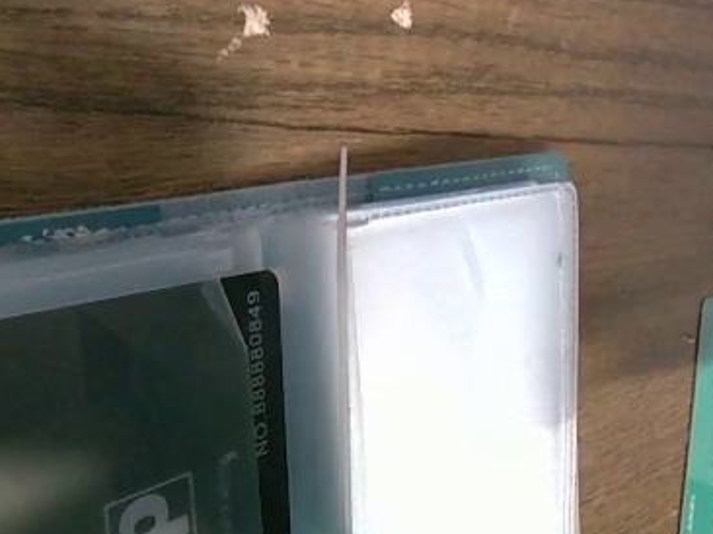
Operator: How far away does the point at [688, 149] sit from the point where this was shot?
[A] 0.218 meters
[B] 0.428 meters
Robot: A
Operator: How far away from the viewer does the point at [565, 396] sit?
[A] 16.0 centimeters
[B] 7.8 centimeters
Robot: A
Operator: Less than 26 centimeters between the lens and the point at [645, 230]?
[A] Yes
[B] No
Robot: A
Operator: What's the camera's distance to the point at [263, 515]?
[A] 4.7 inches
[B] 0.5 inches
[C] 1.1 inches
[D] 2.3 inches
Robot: A
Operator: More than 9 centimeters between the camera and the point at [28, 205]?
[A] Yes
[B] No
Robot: A
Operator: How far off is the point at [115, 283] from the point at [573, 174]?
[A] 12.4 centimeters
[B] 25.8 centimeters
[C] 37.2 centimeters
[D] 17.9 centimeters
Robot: A
